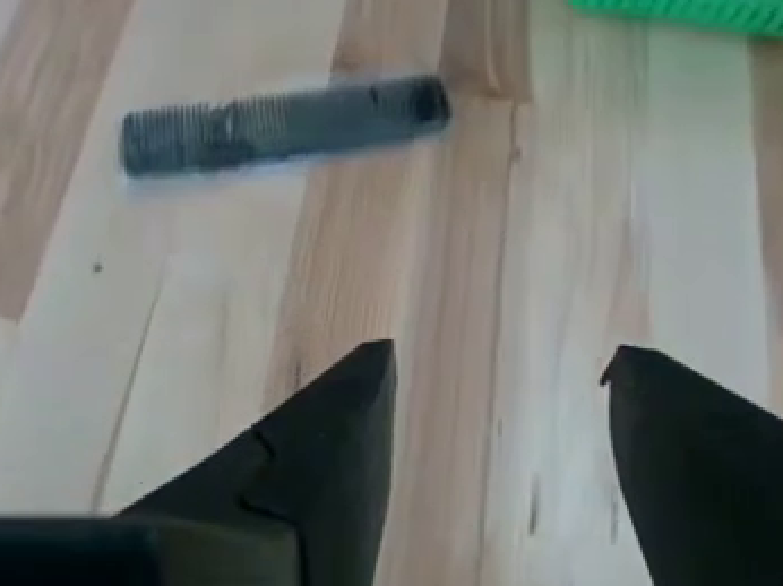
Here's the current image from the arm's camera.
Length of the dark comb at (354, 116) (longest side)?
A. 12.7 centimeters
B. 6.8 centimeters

A

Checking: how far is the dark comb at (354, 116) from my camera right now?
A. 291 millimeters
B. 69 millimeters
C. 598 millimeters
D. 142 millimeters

A

